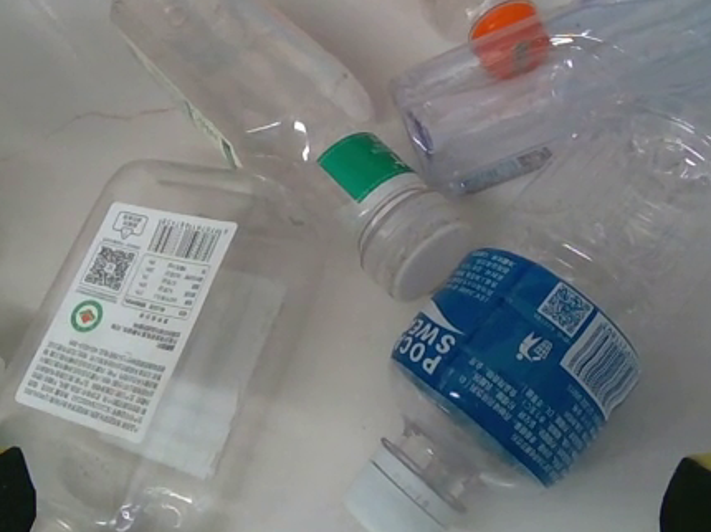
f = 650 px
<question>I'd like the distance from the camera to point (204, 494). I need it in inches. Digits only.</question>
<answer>9.5</answer>
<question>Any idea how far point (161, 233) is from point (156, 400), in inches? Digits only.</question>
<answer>2.6</answer>
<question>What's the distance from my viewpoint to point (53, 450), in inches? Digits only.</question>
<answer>8.5</answer>
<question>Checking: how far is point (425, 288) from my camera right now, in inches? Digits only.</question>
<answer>9.3</answer>
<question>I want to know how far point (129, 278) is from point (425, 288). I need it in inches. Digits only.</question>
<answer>4.3</answer>
